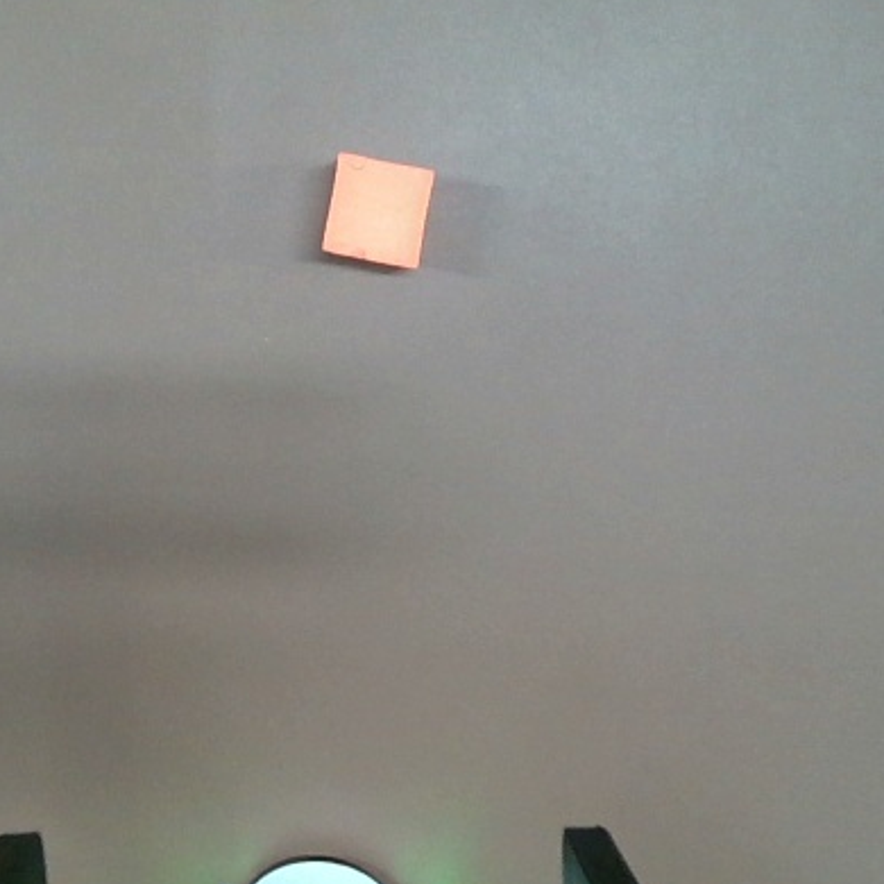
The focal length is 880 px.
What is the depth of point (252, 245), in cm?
61.6
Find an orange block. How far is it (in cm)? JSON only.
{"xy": [381, 200], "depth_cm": 55.1}
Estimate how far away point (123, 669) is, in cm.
72.6
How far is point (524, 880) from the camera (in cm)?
77.5
